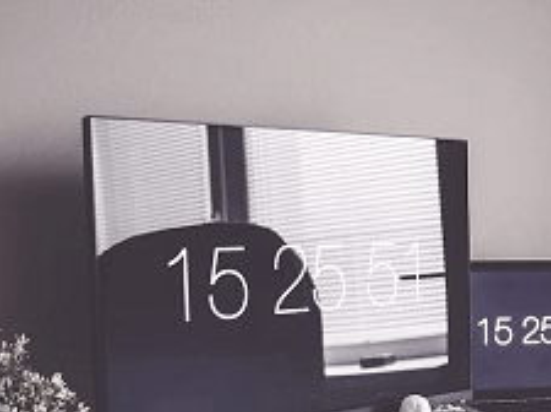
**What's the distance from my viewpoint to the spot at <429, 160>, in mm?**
Somewhere near 1991 mm.

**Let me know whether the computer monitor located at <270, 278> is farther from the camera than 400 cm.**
no

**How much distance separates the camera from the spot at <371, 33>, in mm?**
2054 mm or so.

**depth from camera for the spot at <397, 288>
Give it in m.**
The camera is 1.973 m from the spot at <397, 288>.

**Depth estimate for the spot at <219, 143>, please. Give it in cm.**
It's about 176.8 cm away.

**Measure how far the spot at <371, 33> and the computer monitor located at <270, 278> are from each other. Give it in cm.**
I'd say 40.6 cm.

